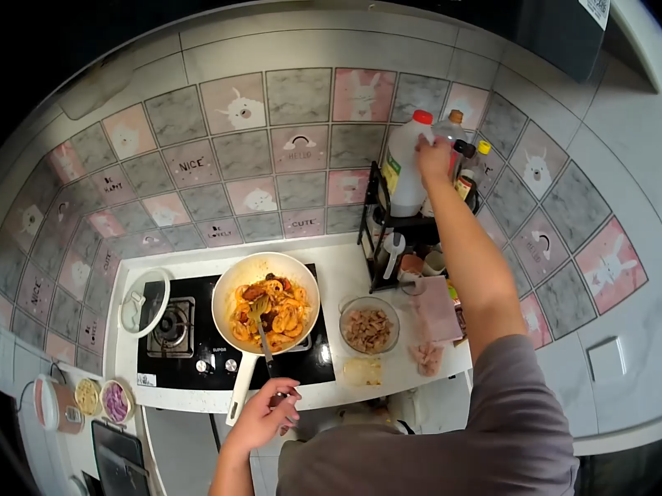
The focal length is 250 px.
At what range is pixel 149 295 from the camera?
80.0 centimetres

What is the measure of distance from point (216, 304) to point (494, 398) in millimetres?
686

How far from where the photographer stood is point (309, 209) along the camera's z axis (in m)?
0.812

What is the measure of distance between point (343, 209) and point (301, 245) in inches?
8.21

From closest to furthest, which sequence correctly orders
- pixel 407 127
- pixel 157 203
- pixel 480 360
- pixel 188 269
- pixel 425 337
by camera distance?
1. pixel 480 360
2. pixel 407 127
3. pixel 157 203
4. pixel 425 337
5. pixel 188 269

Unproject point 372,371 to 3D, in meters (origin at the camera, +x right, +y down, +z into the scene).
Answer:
(0.123, 0.381, 0.710)

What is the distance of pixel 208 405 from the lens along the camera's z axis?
61.4 cm

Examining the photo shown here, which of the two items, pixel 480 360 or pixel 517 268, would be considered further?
pixel 517 268

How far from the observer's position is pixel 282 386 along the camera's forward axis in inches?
14.43

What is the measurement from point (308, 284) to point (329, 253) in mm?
201

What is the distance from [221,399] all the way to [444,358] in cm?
71.2

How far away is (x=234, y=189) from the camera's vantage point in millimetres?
689

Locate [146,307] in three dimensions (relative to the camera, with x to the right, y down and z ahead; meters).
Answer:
(-0.729, 0.230, 0.785)

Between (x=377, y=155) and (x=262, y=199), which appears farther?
(x=262, y=199)

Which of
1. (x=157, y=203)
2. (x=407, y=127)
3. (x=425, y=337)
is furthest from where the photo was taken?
(x=425, y=337)

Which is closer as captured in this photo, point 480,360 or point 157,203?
point 480,360

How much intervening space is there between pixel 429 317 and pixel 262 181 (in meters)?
0.656

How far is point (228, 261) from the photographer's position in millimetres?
890

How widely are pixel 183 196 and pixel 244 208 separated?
0.203 m

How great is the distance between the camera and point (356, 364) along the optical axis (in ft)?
2.339

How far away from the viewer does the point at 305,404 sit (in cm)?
63.8

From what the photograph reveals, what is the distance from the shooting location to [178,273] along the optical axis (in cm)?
87.0

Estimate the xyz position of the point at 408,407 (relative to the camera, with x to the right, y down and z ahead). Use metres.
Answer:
(0.376, 0.793, 1.040)
